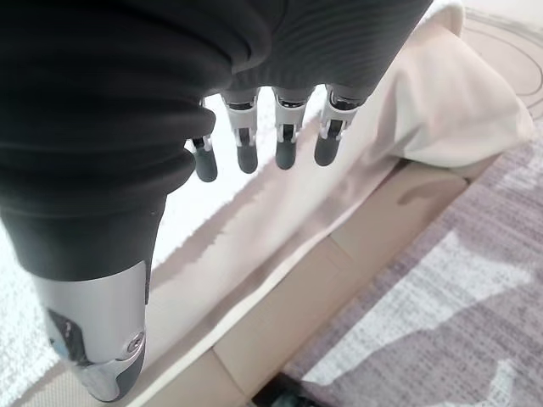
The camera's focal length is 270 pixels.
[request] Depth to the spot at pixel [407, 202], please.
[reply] 39.8 centimeters
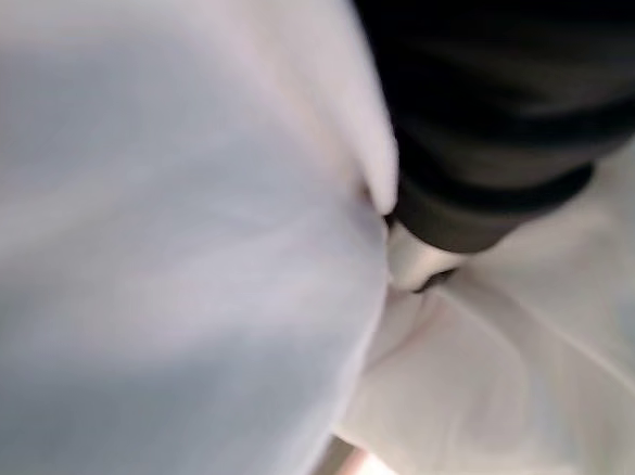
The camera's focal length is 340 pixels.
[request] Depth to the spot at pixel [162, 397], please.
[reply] 6.2 centimeters
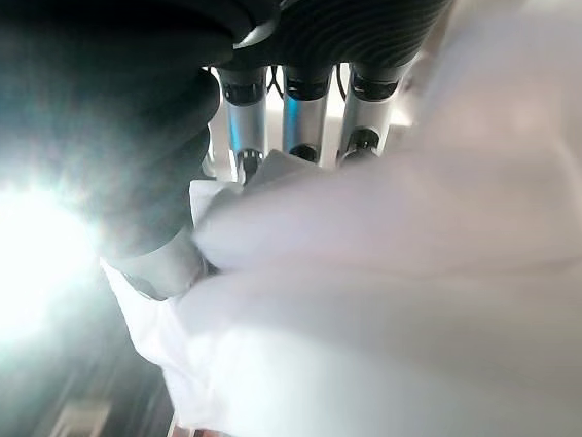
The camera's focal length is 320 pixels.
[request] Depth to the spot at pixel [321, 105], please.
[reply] 13.1 centimeters
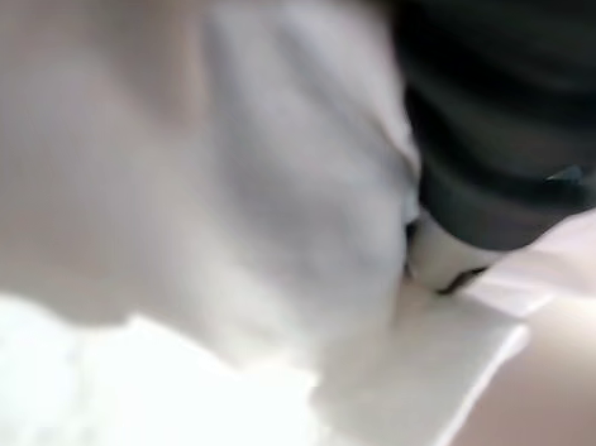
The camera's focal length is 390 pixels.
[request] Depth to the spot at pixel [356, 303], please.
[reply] 9.2 centimeters
